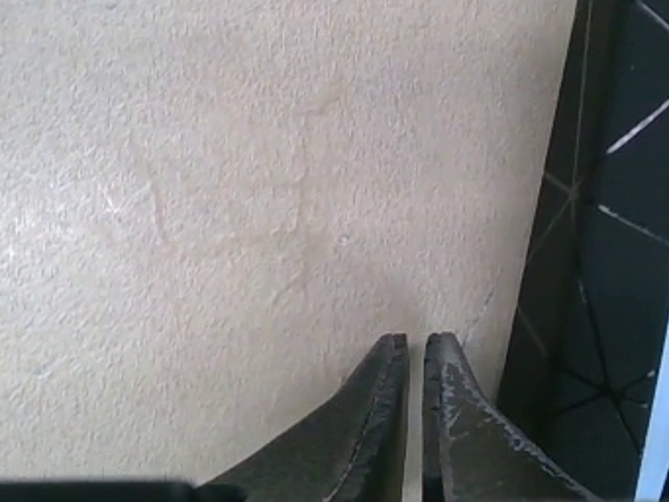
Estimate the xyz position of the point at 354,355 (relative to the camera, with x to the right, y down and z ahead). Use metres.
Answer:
(0.004, 0.021, 0.158)

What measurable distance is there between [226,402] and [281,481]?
7.8cm

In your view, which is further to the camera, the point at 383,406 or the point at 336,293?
the point at 336,293

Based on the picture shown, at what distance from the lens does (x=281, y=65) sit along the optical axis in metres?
0.152

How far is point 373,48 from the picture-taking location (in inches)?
6.03

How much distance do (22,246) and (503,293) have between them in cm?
9.3

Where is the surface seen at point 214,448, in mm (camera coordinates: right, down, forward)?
(-23, 38, 156)

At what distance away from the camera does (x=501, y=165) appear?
158 mm

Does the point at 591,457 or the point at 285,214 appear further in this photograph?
the point at 285,214

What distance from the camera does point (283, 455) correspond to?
0.088 meters

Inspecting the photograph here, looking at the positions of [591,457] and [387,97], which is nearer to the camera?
[591,457]

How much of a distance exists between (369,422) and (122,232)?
0.074 meters

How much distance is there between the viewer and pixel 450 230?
6.21 inches

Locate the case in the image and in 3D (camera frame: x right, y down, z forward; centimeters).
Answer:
(607, 238), at (4.8, -0.2, 13.0)

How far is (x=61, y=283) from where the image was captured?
0.151m

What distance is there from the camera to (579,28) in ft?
0.485

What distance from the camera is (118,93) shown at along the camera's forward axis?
5.89 inches

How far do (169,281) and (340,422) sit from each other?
0.214ft
